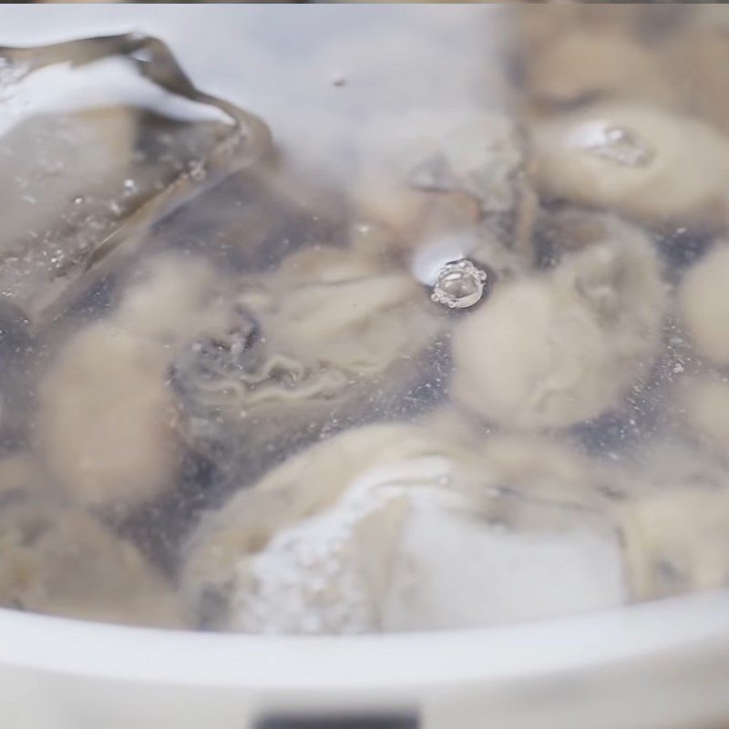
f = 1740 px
[request] Determine whether the spot at pixel (416,250) or the submerged oyster at (395,541) is closer to the camera.
[reply] Going with the submerged oyster at (395,541).
[request] Give the depth of the spot at pixel (146,236) relative to the camera.
[reply] It's roughly 32.2 cm from the lens.
[request] Along the viewing direction, how far away is the spot at pixel (256,400)?
[reply] Looks like 29.7 cm.
[request] What's the distance to the spot at pixel (389,170) from the camera position?
[reply] It's roughly 33.6 cm from the lens.
[request] Distance of the spot at pixel (389,170) relative to the submerged oyster at (395,541)?
[reply] It comes to 9.5 cm.
[request] Measure how far the spot at pixel (416,250) and the spot at pixel (146,236) are from each other.
[reply] Looks like 5.0 cm.
